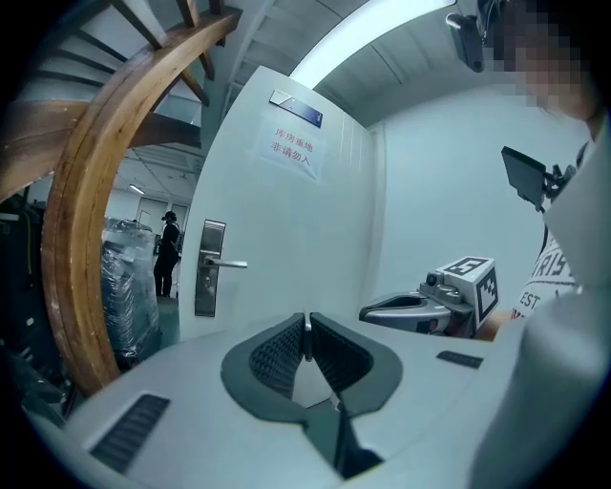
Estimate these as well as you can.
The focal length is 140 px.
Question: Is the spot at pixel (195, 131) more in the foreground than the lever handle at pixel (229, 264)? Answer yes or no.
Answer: No.

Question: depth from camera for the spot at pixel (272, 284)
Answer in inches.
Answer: 21.8 inches or so.

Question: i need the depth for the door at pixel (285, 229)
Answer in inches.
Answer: 22.6 inches.

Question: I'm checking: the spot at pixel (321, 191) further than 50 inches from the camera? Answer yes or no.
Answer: No.

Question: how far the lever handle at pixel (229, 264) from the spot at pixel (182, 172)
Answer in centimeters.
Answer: Around 303.2 centimeters, point to point.

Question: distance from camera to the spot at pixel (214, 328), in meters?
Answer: Somewhere near 0.442 meters.

